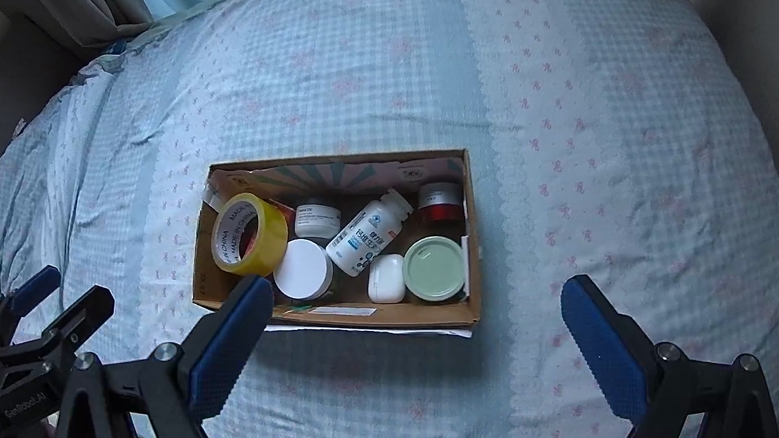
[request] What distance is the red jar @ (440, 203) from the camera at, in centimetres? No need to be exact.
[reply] It's 35 centimetres away.
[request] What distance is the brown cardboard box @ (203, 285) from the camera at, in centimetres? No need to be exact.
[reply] It's 32 centimetres away.
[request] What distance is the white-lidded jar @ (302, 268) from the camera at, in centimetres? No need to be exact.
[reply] It's 34 centimetres away.
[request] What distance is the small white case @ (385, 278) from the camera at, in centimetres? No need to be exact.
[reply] It's 35 centimetres away.
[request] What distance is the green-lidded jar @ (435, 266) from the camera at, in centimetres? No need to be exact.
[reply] It's 34 centimetres away.
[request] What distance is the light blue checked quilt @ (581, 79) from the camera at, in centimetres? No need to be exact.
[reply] It's 42 centimetres away.
